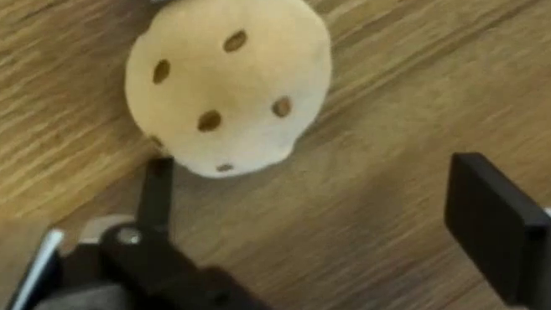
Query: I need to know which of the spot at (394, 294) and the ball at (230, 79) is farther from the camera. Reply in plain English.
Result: Of the spot at (394, 294) and the ball at (230, 79), the one farther from the camera is the spot at (394, 294).
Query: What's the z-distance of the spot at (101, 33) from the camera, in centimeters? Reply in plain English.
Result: The spot at (101, 33) has a depth from the camera of 16.8 cm.
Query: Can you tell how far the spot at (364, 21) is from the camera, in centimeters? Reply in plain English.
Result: The range from the camera to the spot at (364, 21) is 19.0 cm.
